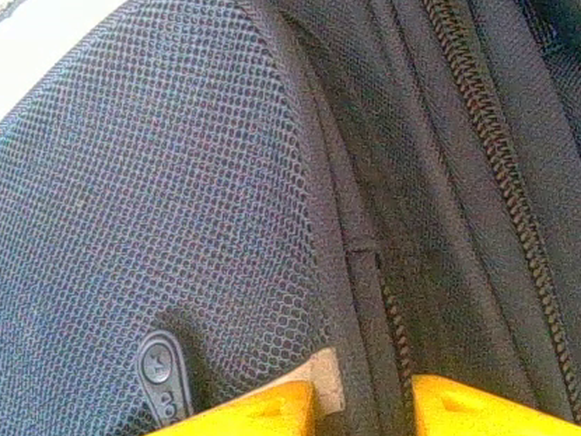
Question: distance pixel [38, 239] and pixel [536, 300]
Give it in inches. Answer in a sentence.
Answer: The actual distance between pixel [38, 239] and pixel [536, 300] is close to 4.6 inches.

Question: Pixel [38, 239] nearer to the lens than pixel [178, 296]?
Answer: No.

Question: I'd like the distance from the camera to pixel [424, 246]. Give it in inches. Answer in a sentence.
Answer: Relative to the camera, pixel [424, 246] sits at a depth of 4.0 inches.

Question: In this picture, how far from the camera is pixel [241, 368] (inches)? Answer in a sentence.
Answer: Measured from the camera, pixel [241, 368] is 4.2 inches away.

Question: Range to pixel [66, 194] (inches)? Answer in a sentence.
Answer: Pixel [66, 194] sits 5.5 inches from the camera.

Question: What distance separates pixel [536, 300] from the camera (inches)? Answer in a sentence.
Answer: The estimated depth of pixel [536, 300] from the camera is 3.8 inches.

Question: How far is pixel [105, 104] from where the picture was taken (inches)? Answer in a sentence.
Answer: Along the camera's viewing axis, pixel [105, 104] is 5.1 inches out.

